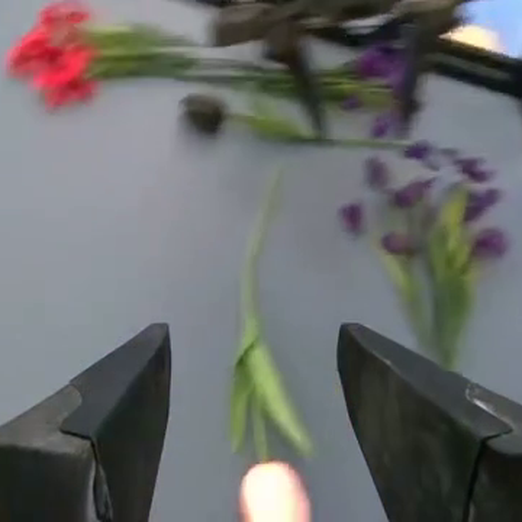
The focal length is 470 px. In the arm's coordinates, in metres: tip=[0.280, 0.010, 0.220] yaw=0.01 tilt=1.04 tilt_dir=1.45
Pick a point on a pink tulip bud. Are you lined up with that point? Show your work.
Pink tulip bud: at (273, 492)
Where the gripper would land, going straight down: below the picture
Offset right in the picture ≈ 0.071 m
Offset up in the picture ≈ 0.017 m
Picture right, in the arm's axes = (cos(yaw), sin(yaw)) = (cos(0.01), sin(0.01)) = (1.000, 0.010)
Picture up, in the arm's axes = (-sin(yaw), cos(yaw)) = (-0.010, 1.000)
Move = offset right × picture right + offset up × picture up = 0.071 × (1.000, 0.010) + 0.017 × (-0.010, 1.000) = (0.071, 0.018) m
New position = tip + move = (0.280, 0.010) + (0.071, 0.018) = (0.351, 0.028) m
Distance to move = √(0.071² + 0.018²) = 0.073 m
Lined up (within 0.02 m)? 0.073 ≥ 0.02, so no
